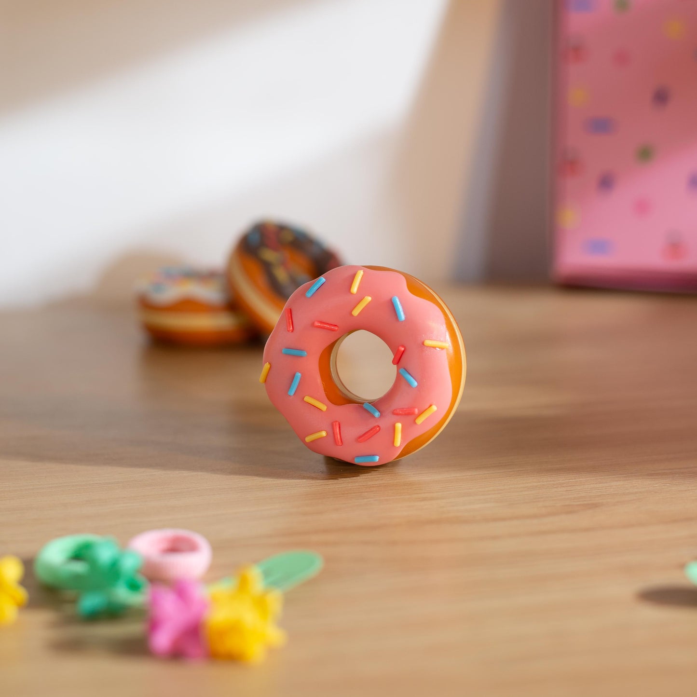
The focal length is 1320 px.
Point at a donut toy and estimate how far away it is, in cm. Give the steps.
Position in the image: (411, 360)
Opposite edges: (266, 343), (463, 386)
Size in pixels = √((463 − 266)² + (386 − 343)²) = 202 px
Real size ≈ 5.1 cm
Distance from the camera = focal length × real size / size in pixels = 1320 × 5.1 / 202 = 33.3 cm
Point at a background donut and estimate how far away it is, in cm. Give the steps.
Position in the image: (190, 308)
Opposite edges: (137, 290), (254, 330)
Size in pixels = √((254 − 137)² + (330 − 290)²) = 124 px
Real size ≈ 5.0 cm
Distance from the camera = focal length × real size / size in pixels = 1320 × 5.0 / 124 = 53.2 cm
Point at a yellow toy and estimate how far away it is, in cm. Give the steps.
Position in the image: (244, 619)
Opposite edges: (233, 658), (257, 568)
Size in pixels = √((257 − 233)² + (658 − 568)²) = 93 px
Real size ≈ 1.8 cm
Distance from the camera = focal length × real size / size in pixels = 1320 × 1.8 / 93 = 25.5 cm
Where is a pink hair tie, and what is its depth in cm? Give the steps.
Position in the image: (172, 554)
Opposite edges: (128, 547), (211, 558)
Size in pixels = √((211 − 128)² + (558 − 547)²) = 84 px
Real size ≈ 1.8 cm
Distance from the camera = focal length × real size / size in pixels = 1320 × 1.8 / 84 = 28.3 cm
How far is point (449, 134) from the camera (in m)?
0.70
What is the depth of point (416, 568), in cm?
28.5
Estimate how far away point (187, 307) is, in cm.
52.2
